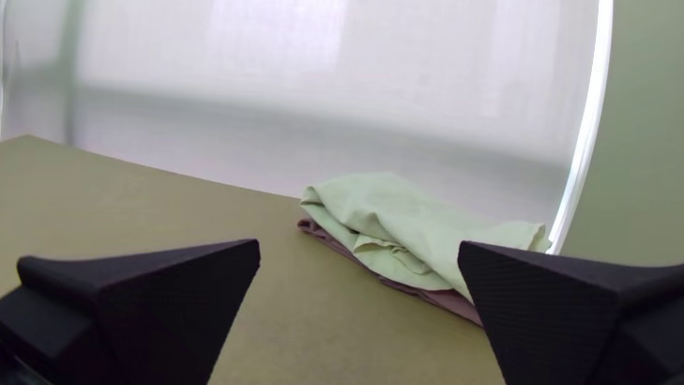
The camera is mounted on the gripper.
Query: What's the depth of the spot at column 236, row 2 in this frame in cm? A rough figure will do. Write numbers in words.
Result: fifty-five centimetres
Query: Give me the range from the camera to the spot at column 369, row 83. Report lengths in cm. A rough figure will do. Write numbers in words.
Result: sixty centimetres
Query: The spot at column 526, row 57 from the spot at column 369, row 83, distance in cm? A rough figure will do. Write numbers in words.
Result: thirty-five centimetres
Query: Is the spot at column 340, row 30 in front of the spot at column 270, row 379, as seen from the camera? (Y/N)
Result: N
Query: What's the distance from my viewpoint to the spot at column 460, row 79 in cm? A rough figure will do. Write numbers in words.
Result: fifty-eight centimetres
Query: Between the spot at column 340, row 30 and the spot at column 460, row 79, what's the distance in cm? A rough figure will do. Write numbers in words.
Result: twenty-six centimetres
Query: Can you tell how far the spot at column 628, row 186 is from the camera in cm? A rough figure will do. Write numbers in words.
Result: fifty-eight centimetres
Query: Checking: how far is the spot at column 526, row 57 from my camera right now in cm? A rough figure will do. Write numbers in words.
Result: fifty-six centimetres
